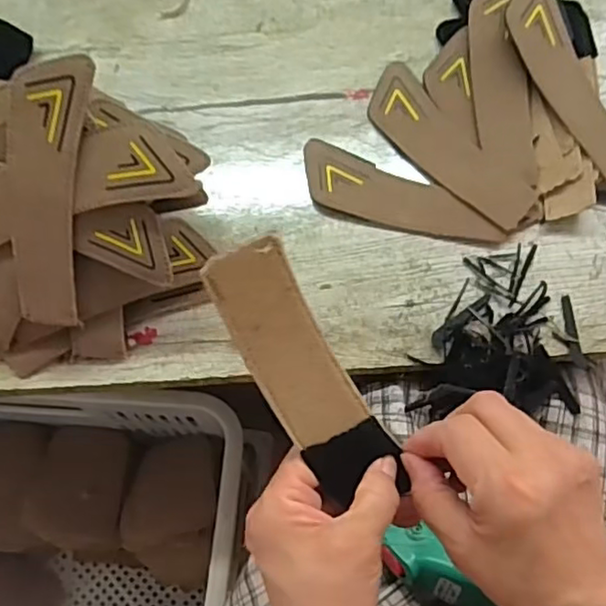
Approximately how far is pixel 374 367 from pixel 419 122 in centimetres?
19.5

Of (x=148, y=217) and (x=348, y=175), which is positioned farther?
(x=348, y=175)

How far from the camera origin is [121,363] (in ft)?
1.495

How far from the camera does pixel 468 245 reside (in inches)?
18.32

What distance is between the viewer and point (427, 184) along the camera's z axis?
0.487 m

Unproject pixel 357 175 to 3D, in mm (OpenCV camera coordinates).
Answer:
(45, -87, 493)

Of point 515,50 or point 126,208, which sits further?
point 515,50

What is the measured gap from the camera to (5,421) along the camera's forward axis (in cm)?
69.6

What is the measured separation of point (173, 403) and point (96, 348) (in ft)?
0.606

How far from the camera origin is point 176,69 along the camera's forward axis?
552 millimetres

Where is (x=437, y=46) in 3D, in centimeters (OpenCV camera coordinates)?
(11.1, -19.2, 53.4)

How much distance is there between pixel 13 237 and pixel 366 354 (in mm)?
235

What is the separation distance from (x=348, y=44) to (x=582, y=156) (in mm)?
205

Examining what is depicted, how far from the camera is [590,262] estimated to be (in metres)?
0.451

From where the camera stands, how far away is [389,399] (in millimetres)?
433

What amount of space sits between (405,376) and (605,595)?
223 mm

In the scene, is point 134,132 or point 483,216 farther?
point 483,216

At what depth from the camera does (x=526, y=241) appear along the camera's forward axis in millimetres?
463

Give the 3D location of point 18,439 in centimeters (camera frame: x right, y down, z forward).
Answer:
(-29.8, 15.3, 68.6)

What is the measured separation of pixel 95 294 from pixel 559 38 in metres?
0.377

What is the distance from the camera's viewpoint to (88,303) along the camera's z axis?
0.438 m
